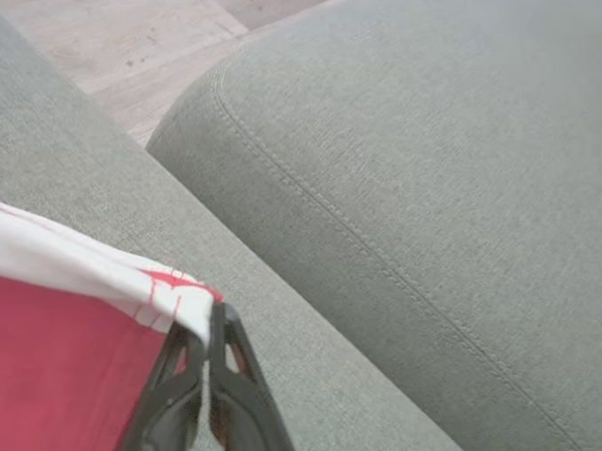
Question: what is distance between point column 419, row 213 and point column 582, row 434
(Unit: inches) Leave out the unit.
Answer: 7.3

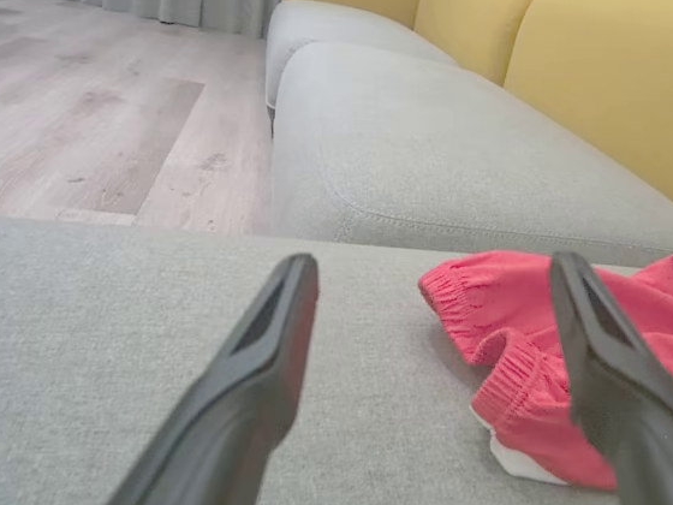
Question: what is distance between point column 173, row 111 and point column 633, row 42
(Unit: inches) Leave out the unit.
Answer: 54.1

